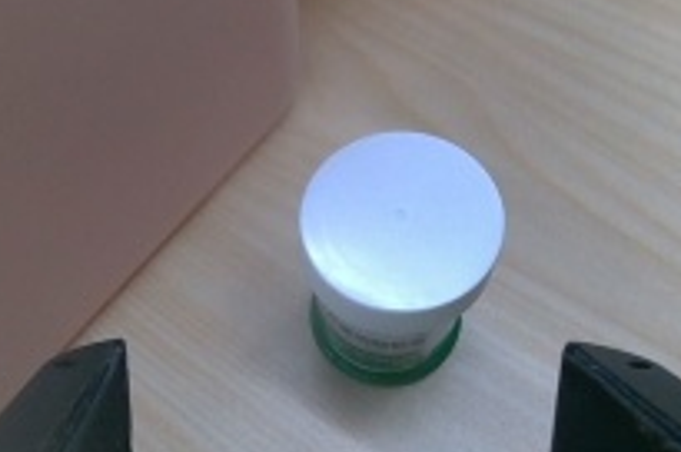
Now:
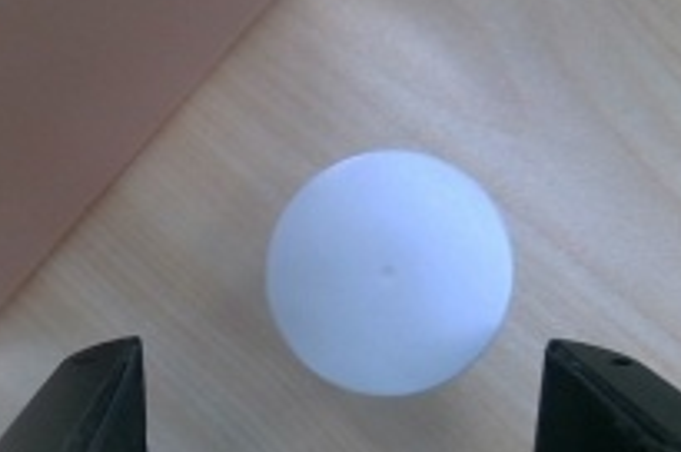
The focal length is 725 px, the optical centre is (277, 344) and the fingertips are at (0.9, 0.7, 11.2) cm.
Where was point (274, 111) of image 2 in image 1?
[286, 200]
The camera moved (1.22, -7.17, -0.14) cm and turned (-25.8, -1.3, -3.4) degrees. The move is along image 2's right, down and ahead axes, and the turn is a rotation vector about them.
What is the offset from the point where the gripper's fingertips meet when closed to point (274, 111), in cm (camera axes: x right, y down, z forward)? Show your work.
Match in image 1: (286, 200)
Lens distortion: small
Without the rotation = (286, 200) rotated by (25.8, 1.3, 3.4) degrees = (329, -201)
Parallax in y = -201 - 111 = -312 px
Pixels from centre = -201 - 344 = -545 px
Depth = (focal length * move down - pixels from centre * move ahead) / parallax = (725 * (-7.17) - (-545) * (-0.14)) / (-312) = (-5198.25 - 76.3) / (-312) = -5274.55 / (-312) = 16.9 cm
Right of the camera = (x - centre x) * depth / focal length = (274 - 277) * 16.9 / 725 = -0.1 cm
Down from the camera = (y - centre y) * depth / focal length = (111 - 344) * 16.9 / 725 = -5.4 cm
From the fingertips = (right, down, depth) - fingertips = (-0.1, -5.4, 16.9) - (0.9, 0.7, 11.2) = (-1.0, -6.1, 5.7) cm
Between the fingers? no
